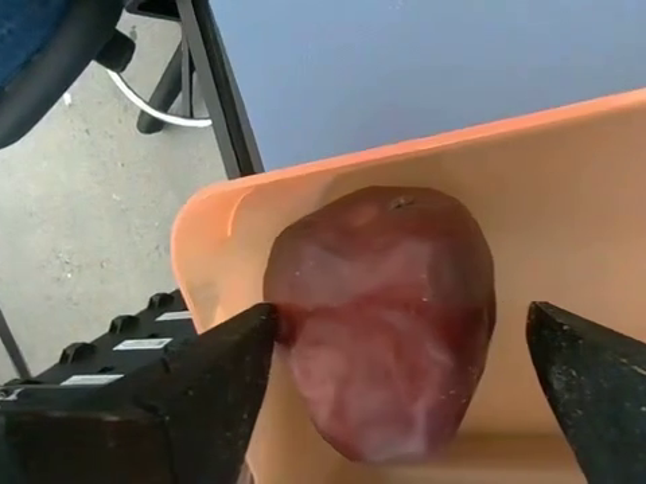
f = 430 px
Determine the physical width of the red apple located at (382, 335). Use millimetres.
About 52 millimetres across.
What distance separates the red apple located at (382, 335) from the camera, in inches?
It's roughly 3.6 inches from the lens.
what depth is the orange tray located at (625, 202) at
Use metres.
Roughly 0.134 metres.
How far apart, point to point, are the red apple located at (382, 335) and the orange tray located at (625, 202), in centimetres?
Estimated: 9.5 centimetres.
